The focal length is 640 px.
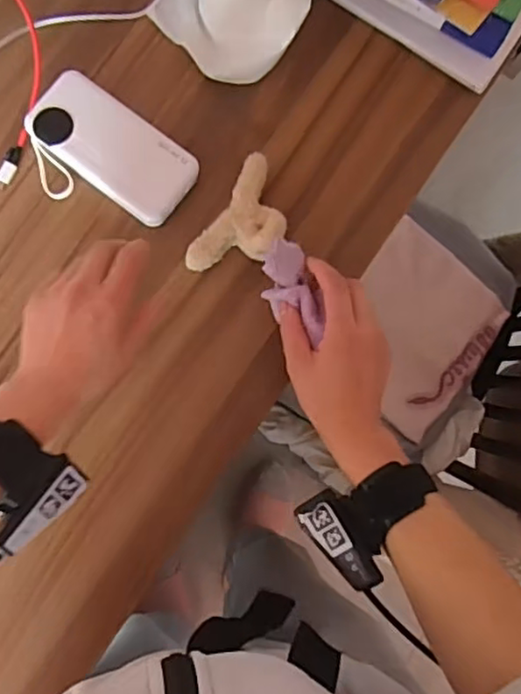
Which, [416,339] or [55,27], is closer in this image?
[55,27]

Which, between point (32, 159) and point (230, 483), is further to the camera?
point (230, 483)

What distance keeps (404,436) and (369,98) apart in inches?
15.94

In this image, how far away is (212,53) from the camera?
54.4cm

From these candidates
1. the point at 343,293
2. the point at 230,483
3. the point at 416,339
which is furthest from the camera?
the point at 230,483

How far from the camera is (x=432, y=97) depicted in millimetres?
584

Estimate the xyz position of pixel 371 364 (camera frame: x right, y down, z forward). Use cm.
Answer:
(8.0, 1.2, 47.6)

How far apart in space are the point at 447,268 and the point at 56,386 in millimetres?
565

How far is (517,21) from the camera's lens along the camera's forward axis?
0.579 m

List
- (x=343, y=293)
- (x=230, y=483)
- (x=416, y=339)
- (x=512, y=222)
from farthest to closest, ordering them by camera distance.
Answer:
(x=512, y=222)
(x=230, y=483)
(x=416, y=339)
(x=343, y=293)

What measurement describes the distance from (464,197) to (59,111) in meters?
1.129

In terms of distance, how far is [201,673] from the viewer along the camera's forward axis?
302 mm

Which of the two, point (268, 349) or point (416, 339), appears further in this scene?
point (416, 339)

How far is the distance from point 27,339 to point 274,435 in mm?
487

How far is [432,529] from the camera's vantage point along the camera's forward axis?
1.426ft

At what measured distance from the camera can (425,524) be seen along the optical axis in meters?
0.437

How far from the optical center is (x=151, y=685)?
29.7 cm

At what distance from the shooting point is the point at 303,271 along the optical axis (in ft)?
1.645

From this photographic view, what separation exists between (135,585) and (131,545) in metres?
0.034

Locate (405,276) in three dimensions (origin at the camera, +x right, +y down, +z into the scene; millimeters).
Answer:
(183, -90, 823)

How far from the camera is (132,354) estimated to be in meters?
0.534

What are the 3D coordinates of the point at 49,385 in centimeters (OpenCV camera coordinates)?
(-14.0, 2.5, 41.9)

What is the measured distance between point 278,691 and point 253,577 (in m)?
0.522
